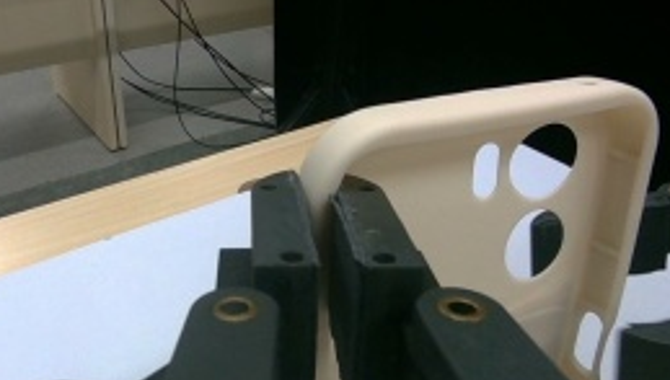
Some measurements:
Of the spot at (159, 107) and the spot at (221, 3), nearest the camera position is the spot at (221, 3).
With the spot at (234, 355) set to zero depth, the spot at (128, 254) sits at 0.33 m.
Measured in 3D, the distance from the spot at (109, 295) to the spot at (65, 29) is 1.36 m.
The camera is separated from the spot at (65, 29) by 1.46 m.
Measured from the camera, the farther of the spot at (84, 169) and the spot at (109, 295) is the spot at (84, 169).
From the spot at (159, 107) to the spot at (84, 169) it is 0.48 m.
